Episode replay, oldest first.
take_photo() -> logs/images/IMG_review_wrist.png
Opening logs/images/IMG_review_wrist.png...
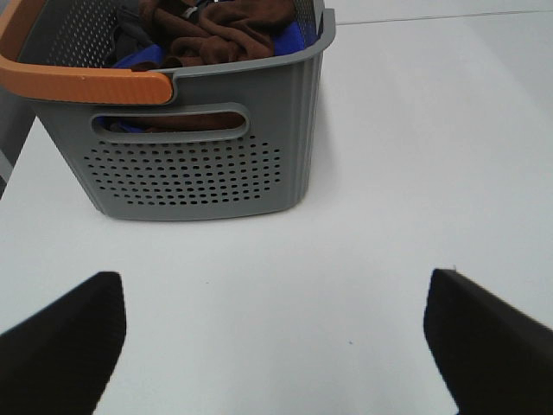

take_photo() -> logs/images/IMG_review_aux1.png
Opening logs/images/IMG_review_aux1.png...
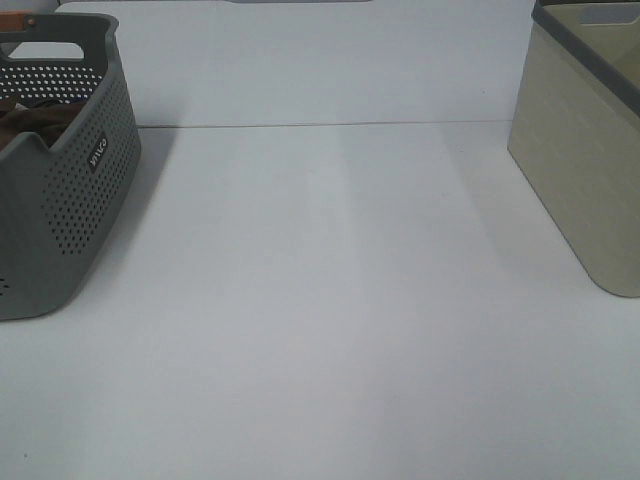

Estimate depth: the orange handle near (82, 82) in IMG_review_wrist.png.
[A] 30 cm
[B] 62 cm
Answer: [A] 30 cm
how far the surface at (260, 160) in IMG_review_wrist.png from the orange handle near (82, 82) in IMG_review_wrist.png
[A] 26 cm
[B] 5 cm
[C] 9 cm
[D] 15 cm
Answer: [D] 15 cm
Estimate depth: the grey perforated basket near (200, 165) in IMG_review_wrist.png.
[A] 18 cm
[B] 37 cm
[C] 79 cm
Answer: [B] 37 cm
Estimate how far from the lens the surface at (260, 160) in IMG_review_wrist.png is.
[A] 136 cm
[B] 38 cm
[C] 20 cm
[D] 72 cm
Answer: [B] 38 cm
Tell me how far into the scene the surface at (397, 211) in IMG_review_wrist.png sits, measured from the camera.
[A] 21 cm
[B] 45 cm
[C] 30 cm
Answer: [B] 45 cm
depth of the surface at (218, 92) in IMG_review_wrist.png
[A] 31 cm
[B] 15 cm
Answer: [A] 31 cm
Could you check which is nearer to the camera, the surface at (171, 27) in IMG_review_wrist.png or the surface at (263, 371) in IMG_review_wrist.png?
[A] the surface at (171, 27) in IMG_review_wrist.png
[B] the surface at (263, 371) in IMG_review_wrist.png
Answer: [B] the surface at (263, 371) in IMG_review_wrist.png
